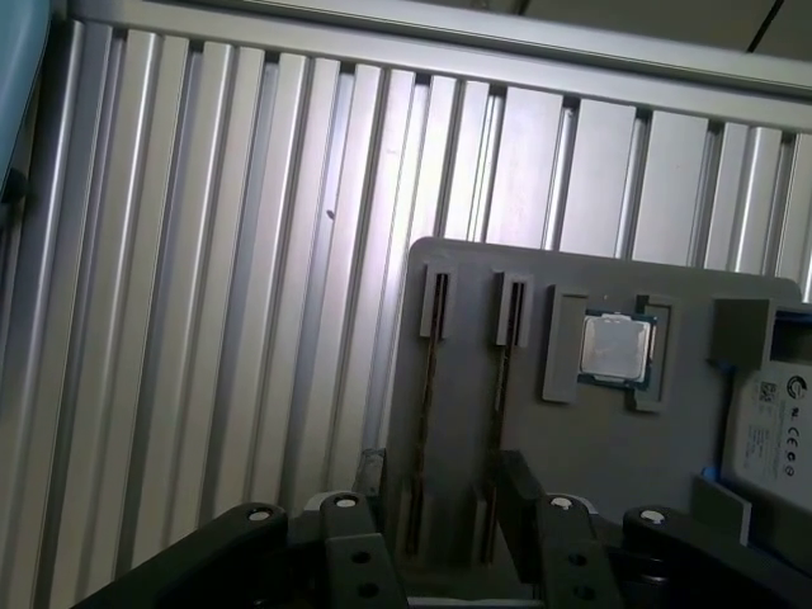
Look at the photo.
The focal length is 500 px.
The depth of the processor chip located at (618, 341) is 25 cm.
The width across the processor chip located at (618, 341) works out to 3 cm.
